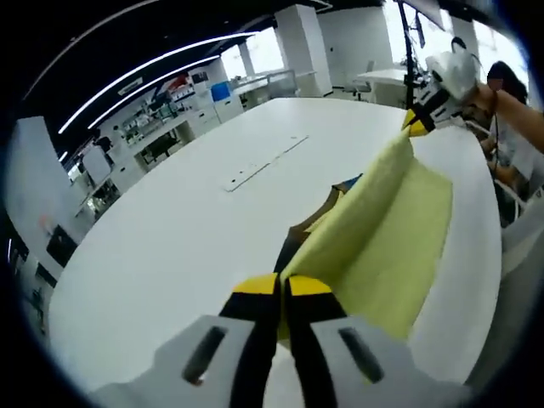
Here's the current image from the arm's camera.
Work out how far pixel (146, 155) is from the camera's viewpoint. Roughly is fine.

2.3 m

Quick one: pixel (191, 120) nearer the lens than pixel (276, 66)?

yes

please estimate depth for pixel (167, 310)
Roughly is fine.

0.2 m

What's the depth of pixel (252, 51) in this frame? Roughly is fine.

4.0 m

